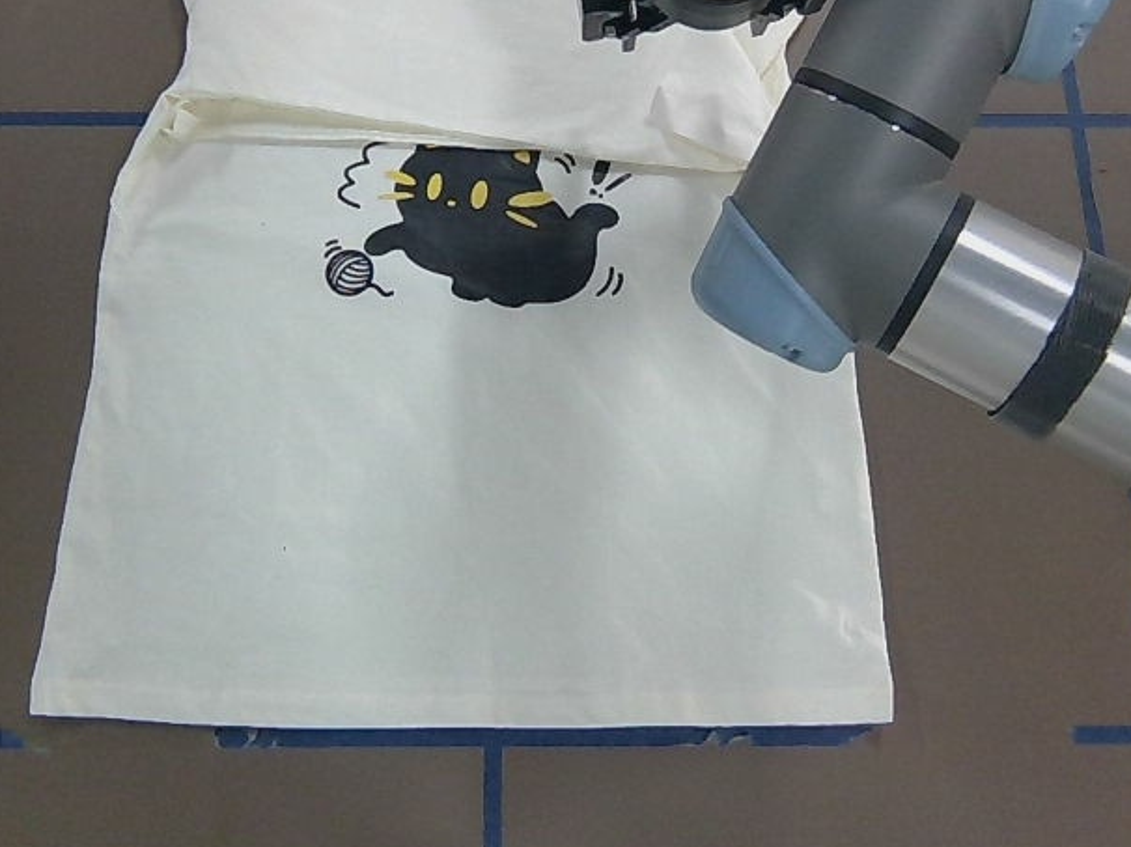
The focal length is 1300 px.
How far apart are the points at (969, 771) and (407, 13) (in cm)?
60.6
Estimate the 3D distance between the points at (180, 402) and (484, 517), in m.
0.207
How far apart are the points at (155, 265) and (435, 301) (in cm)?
18.5
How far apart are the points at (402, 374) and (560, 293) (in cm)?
11.6
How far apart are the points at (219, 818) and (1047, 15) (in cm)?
60.2
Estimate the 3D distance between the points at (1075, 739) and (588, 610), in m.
0.292
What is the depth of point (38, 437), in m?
0.819
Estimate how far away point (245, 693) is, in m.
0.759
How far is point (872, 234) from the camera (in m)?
0.523
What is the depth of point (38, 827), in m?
0.735
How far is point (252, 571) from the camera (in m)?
0.787
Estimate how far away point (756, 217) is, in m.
0.538
